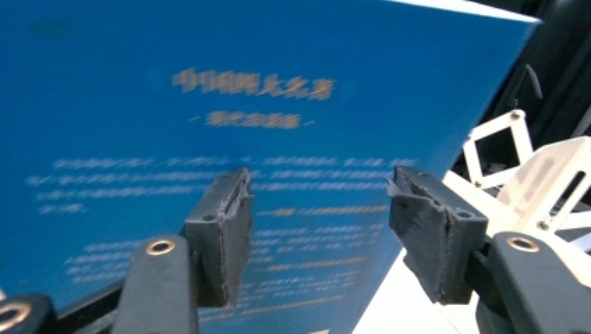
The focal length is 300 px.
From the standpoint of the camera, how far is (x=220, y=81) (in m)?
0.10

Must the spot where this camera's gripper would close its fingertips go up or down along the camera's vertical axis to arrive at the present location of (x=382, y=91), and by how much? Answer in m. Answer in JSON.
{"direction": "up", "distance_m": 0.034}

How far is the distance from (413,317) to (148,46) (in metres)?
0.29

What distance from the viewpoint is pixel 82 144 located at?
95 mm

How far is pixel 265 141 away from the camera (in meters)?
0.11

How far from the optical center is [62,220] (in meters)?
0.11

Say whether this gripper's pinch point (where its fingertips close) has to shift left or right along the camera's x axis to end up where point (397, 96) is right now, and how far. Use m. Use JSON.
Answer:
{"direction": "right", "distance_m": 0.029}

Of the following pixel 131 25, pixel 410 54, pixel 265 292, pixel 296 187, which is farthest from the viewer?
pixel 265 292

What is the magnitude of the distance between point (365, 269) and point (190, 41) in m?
0.14

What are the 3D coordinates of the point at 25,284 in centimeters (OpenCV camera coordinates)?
(-10.6, 4.7, 11.9)

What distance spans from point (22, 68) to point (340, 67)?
91 millimetres

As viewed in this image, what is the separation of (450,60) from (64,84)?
0.12 meters

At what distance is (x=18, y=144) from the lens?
0.297ft

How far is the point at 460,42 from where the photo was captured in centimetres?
10.5

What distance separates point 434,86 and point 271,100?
6.1 centimetres

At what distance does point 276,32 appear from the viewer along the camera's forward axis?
90 millimetres

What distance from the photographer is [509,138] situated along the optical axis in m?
1.41

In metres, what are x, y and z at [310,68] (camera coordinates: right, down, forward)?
(0.005, -0.032, 0.099)

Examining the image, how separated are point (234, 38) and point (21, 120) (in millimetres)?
66

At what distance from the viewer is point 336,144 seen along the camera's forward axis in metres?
0.12

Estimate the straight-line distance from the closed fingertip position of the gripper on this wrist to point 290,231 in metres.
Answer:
0.04

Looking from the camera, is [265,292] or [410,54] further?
[265,292]

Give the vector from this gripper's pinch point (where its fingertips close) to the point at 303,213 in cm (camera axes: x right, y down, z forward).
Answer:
(-0.5, 1.4, 2.2)

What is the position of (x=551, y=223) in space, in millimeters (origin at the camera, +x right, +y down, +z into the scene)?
(263, 58, 309)

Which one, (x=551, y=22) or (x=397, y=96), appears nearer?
(x=397, y=96)

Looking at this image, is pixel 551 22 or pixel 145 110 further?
pixel 551 22

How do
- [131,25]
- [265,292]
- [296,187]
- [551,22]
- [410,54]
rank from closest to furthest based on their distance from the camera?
[131,25]
[410,54]
[296,187]
[265,292]
[551,22]
